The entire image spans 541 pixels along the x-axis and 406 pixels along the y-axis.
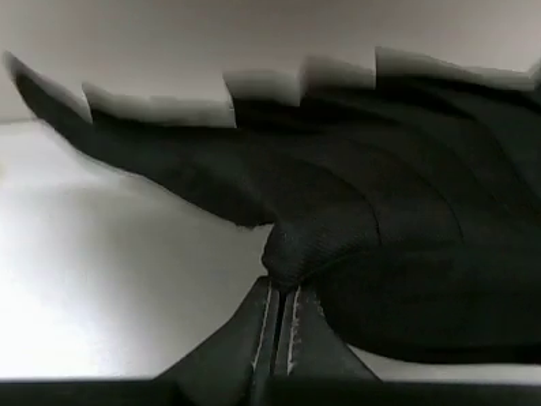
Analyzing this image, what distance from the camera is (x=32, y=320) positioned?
0.468 meters

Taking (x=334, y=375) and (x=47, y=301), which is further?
(x=47, y=301)

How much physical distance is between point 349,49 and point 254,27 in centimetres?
10.9

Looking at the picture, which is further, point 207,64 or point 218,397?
point 207,64

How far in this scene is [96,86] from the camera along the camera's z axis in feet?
1.711

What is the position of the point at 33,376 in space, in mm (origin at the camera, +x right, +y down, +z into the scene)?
(-197, 145, 449)

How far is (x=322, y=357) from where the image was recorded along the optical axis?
0.287 feet

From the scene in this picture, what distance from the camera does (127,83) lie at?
528 mm

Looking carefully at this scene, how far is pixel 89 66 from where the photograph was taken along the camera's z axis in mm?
496

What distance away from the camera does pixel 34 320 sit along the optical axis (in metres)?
0.469

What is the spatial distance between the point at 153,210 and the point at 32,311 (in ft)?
0.465

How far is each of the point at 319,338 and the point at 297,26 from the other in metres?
0.446

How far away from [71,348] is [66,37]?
0.262m

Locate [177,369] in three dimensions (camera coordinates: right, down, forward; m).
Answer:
(-0.015, 0.026, 0.084)

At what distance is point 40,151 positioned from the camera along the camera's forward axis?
1.773 feet

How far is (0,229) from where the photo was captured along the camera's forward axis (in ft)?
1.636
